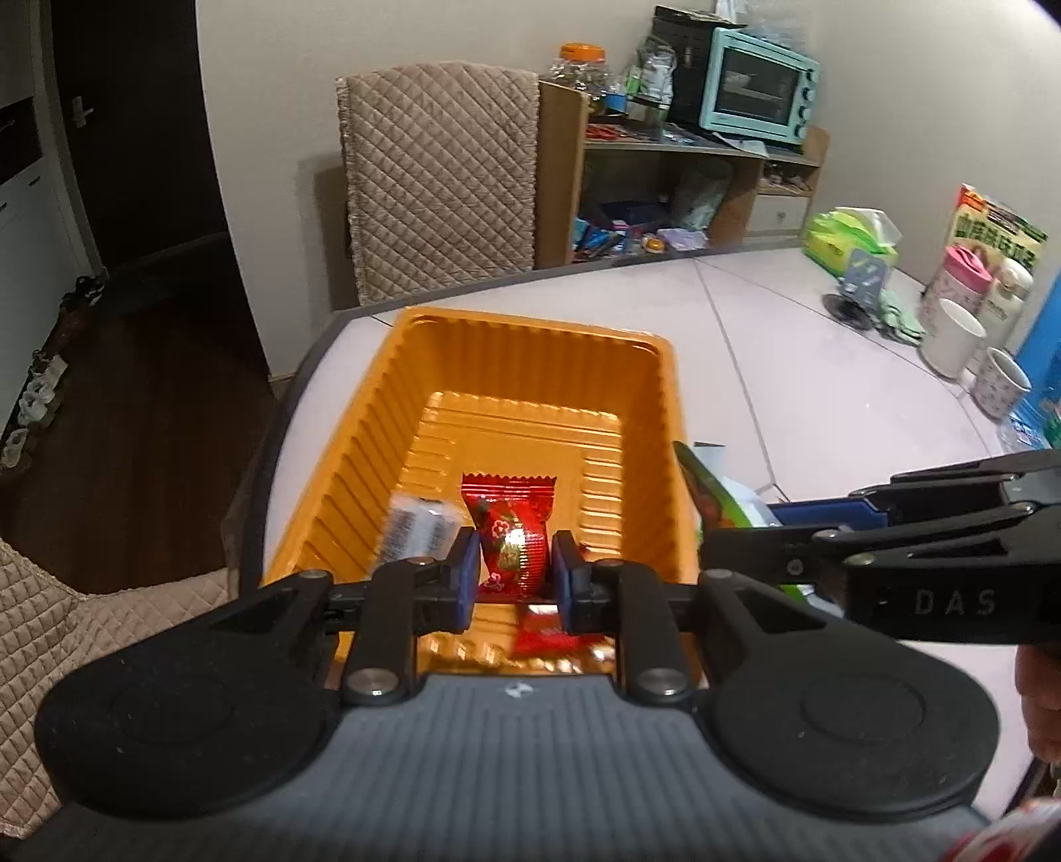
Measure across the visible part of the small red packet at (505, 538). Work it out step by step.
Real size ~ 3.9 cm
Endpoints: (504, 596), (508, 476)
Apparent size = sqrt((508 - 504)**2 + (596 - 476)**2) = 120 px
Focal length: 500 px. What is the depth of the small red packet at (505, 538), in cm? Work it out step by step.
Depth = focal length * real size / apparent size = 500 * 3.9 / 120 = 16.2 cm
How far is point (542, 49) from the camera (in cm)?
101.1
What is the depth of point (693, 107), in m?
1.047
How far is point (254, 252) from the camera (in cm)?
114.0
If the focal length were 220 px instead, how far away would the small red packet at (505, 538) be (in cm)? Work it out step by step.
Depth = focal length * real size / apparent size = 220 * 3.9 / 120 = 7.2 cm
